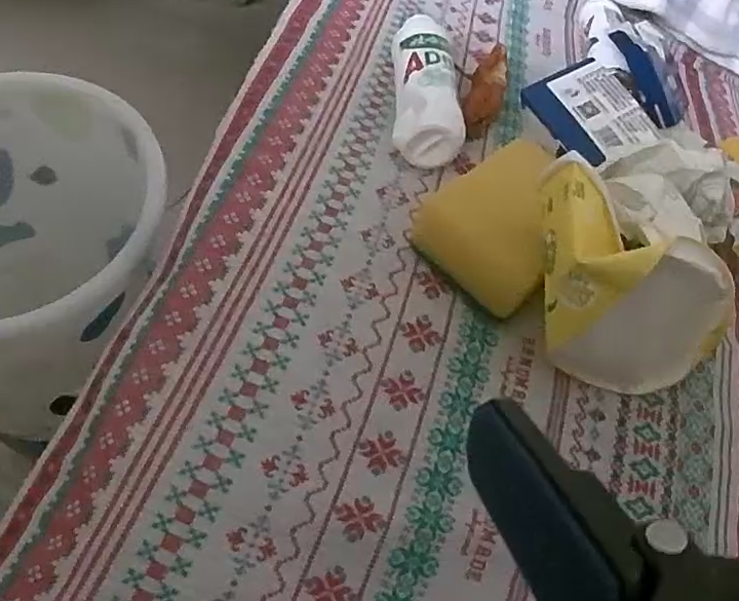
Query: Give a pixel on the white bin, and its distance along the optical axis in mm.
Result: [0, 230], 395 millimeters
